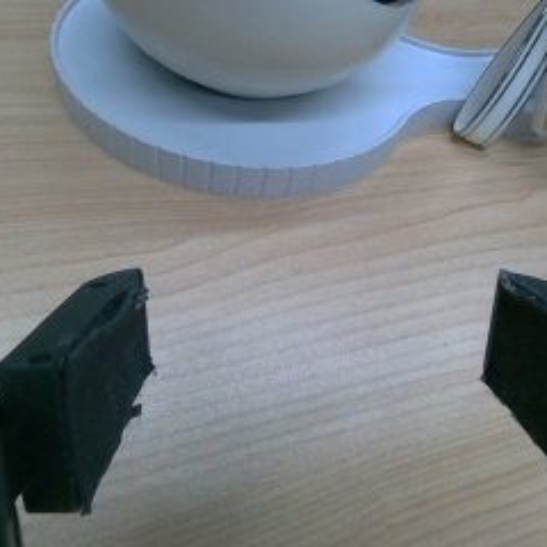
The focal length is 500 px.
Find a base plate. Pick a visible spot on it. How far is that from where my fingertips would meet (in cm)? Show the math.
Where the fingertips would meet: pixel (313, 306), depth: about 11.4 cm
Base plate: pixel (290, 147), depth: about 19.7 cm
Ahead = object depth - fingertip depth = 19.7 - 11.4 = 8.3 cm
Right of the fingertips: about -0.2 cm
Down from the fingertips: about -5.8 cm
Distance = sqrt(ahead^2 + right^2 + down^2) = sqrt(8.3^2 + (-0.2)^2 + (-5.8)^2) = 10.1 cm
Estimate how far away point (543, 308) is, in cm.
8.3
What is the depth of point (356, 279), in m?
0.18
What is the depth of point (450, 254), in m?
0.20
